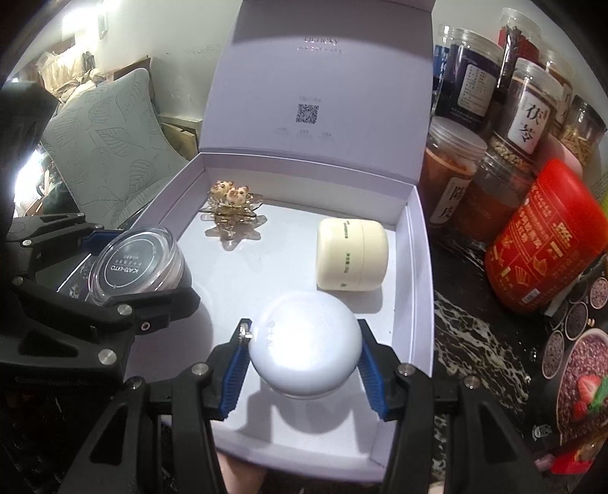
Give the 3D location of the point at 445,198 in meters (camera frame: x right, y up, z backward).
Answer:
(0.136, 0.062, -0.186)

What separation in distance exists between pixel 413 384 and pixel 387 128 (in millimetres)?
197

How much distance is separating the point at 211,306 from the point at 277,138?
0.522 feet

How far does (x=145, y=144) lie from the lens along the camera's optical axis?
58.9 centimetres

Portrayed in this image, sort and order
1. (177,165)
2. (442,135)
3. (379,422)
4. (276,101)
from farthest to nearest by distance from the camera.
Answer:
(177,165) > (276,101) > (442,135) > (379,422)

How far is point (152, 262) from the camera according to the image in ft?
0.370

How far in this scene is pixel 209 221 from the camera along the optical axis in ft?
0.746

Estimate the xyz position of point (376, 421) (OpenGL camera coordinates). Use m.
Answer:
(0.051, -0.109, -0.128)

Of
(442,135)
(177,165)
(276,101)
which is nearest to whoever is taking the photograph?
(442,135)

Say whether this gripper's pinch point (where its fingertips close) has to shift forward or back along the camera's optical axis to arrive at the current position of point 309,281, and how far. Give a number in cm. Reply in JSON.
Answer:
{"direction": "forward", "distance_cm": 6.2}

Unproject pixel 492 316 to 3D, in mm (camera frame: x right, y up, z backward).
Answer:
(193, -54, -175)

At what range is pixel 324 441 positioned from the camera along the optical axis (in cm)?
12.1

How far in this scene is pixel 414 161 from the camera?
179mm

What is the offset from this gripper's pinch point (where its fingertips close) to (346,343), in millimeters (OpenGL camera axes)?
(16, 4, 41)

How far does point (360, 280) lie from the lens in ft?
0.511

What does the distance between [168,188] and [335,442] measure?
24.4 centimetres

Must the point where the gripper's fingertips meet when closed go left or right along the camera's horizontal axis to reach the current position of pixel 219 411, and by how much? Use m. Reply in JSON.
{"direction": "left", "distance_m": 0.028}

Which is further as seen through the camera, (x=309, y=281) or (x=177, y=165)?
(x=177, y=165)

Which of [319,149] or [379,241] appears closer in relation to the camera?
[379,241]

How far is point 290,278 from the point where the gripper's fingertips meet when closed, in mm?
68

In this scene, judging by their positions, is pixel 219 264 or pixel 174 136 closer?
pixel 219 264

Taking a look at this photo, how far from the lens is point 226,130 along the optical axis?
0.200m

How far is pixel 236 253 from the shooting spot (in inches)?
8.06

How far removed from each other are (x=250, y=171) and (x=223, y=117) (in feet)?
0.222

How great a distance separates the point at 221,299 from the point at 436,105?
0.288 meters

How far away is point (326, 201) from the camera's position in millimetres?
229

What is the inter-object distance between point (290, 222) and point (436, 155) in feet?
0.507
